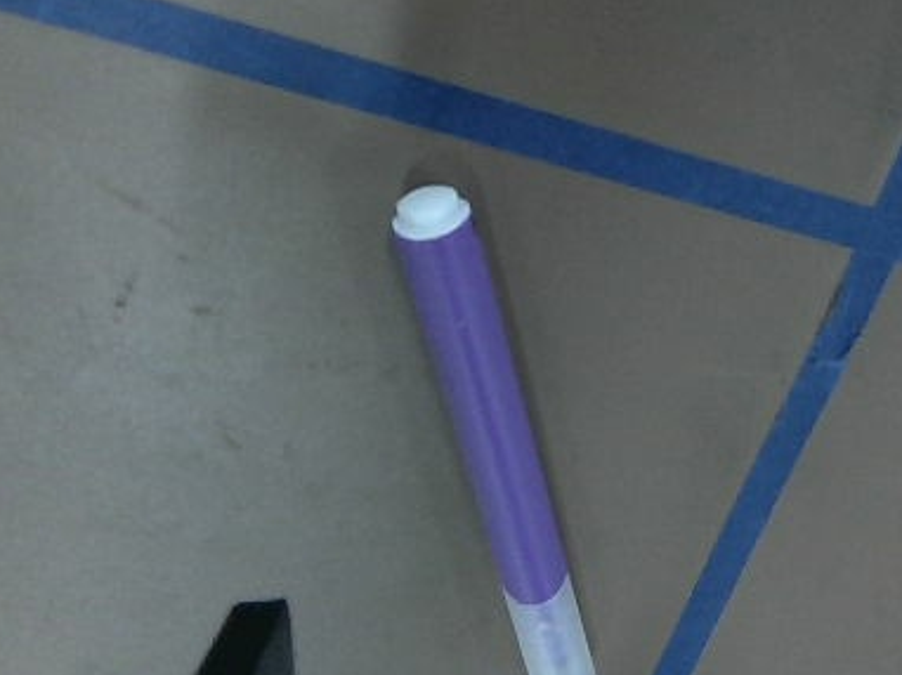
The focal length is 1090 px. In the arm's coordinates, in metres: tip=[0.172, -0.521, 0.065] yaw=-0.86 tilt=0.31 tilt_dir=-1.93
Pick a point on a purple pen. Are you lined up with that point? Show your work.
Purple pen: at (452, 293)
Spot straight below the gripper: (538, 358)
Gap right in the image ≈ -0.018 m
Gap up in the image ≈ 0.022 m
Image right, in the arm's axes = (cos(yaw), sin(yaw)) = (cos(-0.86), sin(-0.86)) = (0.652, -0.758)
Image up, in the arm's axes = (-sin(yaw), cos(yaw)) = (0.758, 0.652)
Move = gap right × image right + gap up × image up = -0.018 × (0.652, -0.758) + 0.022 × (0.758, 0.652) = (0.005, 0.028) m
Target = tip + move = (0.172, -0.521) + (0.005, 0.028) = (0.177, -0.493) m
Distance to move = √(0.005² + 0.028²) = 0.028 m
Lined up (within 0.02 m)? 0.028 ≥ 0.02, so no
